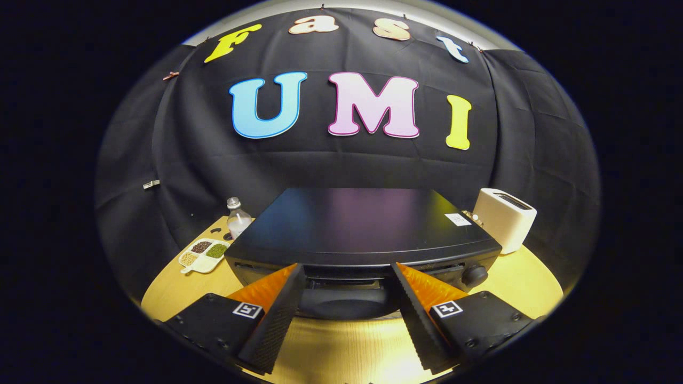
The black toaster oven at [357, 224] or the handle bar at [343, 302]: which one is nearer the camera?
the handle bar
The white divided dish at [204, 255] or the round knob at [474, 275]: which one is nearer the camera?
the round knob
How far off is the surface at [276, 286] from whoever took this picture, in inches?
That's 4.0 in.
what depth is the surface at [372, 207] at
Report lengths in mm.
That's 256 mm.
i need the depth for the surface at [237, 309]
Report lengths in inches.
Roughly 2.3 in.
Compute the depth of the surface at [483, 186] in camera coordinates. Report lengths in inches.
Roughly 29.3 in.
